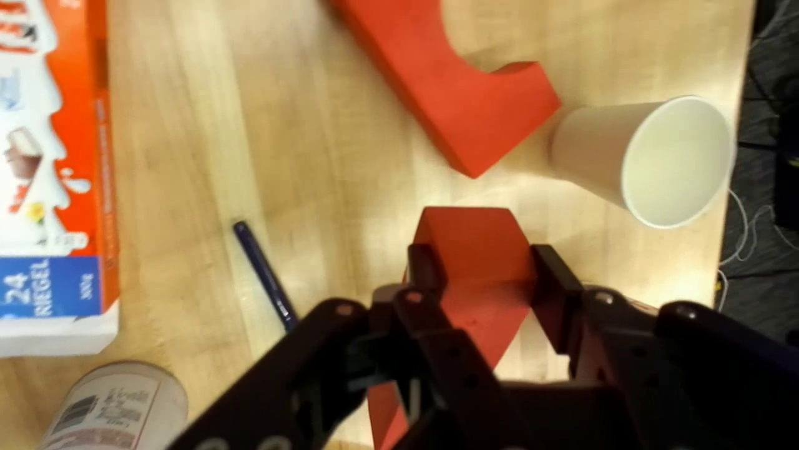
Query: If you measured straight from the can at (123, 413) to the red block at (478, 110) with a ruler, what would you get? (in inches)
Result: About 11.0 in.
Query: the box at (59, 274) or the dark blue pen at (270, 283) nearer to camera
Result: The box is nearer.
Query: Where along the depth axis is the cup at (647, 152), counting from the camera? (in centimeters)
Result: Roughly 29.2 cm from the viewpoint.
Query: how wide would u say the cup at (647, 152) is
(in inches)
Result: I'd put it at 2.9 in.
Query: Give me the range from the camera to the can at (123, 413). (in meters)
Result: Close to 0.269 m.
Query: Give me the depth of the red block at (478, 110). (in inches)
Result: It's 11.2 in away.
